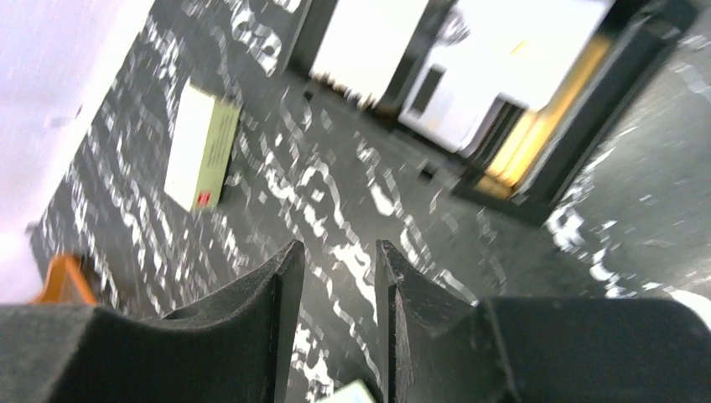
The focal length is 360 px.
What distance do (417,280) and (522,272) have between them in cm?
16.4

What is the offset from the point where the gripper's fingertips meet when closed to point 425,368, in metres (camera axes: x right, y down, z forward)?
(0.018, 0.007, -0.095)

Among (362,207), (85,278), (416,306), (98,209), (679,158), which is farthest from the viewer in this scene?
(85,278)

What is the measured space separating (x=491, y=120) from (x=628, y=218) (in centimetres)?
9.4

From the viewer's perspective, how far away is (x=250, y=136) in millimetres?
358

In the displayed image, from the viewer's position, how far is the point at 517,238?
0.763 feet

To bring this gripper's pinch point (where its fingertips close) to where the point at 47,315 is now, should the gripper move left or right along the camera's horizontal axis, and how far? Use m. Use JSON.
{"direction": "left", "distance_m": 0.021}

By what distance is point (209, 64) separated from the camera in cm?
38.4

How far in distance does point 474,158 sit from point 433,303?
0.485 feet

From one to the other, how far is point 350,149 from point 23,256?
0.83 metres

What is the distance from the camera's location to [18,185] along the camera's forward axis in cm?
62.9

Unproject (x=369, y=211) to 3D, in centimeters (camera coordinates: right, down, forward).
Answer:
(1.1, 0.5, 29.1)

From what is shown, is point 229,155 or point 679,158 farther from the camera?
point 229,155

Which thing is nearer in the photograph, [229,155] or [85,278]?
[229,155]

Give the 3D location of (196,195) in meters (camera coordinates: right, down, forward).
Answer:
(-0.160, -0.010, 0.364)

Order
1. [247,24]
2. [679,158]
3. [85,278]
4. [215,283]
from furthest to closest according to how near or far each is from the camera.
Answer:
[85,278], [215,283], [247,24], [679,158]

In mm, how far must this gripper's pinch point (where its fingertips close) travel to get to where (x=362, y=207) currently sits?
146

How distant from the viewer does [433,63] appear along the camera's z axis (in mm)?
218

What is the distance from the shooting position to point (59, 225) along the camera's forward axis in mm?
652

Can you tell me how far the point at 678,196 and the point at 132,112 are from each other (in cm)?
56.3

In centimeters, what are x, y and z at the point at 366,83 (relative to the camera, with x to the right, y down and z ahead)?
(0.6, -7.4, 22.0)

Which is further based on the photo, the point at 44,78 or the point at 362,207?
the point at 44,78

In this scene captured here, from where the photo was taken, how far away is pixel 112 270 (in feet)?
1.80

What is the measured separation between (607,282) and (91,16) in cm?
58.4

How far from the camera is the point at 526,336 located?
3.2cm

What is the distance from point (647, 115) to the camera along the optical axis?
19.2cm

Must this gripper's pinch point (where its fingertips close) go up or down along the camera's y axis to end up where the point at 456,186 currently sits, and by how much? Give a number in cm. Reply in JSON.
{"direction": "up", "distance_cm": 2.7}
